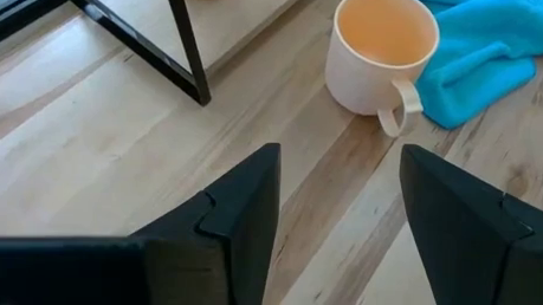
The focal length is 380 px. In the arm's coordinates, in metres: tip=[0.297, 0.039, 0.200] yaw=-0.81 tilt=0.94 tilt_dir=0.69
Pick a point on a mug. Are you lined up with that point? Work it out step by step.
Mug: pixel (381, 47)
Spot straight below the gripper: (300, 280)
Error right in the picture ~ 0.073 m
Error up in the picture ~ 0.204 m
Picture right, in the arm's axes = (cos(yaw), sin(yaw)) = (cos(-0.81), sin(-0.81)) = (0.689, -0.724)
Picture up, in the arm's axes = (-sin(yaw), cos(yaw)) = (0.724, 0.689)
Move = error right * picture right + error up * picture up = 0.073 * (0.689, -0.724) + 0.204 * (0.724, 0.689) = (0.198, 0.088) m
New position = tip + move = (0.297, 0.039) + (0.198, 0.088) = (0.495, 0.127) m
Distance to move = sqrt(0.198**2 + 0.088**2) = 0.217 m
Lined up (within 0.02 m)? 0.217 >= 0.02, so no
